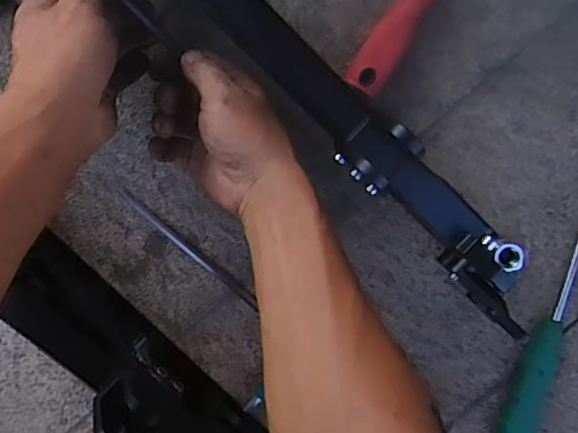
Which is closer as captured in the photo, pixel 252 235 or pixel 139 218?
pixel 252 235

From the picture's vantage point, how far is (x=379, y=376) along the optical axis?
0.297 metres

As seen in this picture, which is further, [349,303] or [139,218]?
[139,218]

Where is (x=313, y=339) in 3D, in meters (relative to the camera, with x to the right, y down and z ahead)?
(0.013, 0.068, 0.313)

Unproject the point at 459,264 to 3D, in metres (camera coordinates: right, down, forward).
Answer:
(0.114, 0.032, 0.373)

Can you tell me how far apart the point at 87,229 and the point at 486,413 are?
1.182ft

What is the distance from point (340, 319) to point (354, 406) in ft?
0.154

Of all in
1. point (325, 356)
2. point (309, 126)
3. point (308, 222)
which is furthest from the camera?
point (309, 126)

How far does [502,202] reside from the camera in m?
0.446

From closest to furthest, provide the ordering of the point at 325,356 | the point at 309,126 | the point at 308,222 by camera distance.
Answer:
the point at 325,356 < the point at 308,222 < the point at 309,126

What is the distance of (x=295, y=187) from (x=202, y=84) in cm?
8.8

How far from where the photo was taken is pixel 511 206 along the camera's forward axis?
0.447m

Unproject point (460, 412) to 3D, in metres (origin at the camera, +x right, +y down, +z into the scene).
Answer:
(0.144, 0.164, 0.473)

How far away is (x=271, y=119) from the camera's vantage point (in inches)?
14.03

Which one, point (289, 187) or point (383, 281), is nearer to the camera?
point (289, 187)

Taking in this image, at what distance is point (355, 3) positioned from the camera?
0.424 m

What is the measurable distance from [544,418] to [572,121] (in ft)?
0.797

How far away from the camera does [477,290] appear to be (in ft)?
1.209

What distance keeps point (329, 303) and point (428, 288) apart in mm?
164

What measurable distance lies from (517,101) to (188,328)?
0.321 m

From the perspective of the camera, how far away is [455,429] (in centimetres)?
47.3

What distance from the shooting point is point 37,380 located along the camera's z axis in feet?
1.527

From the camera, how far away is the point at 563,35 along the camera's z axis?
0.427m
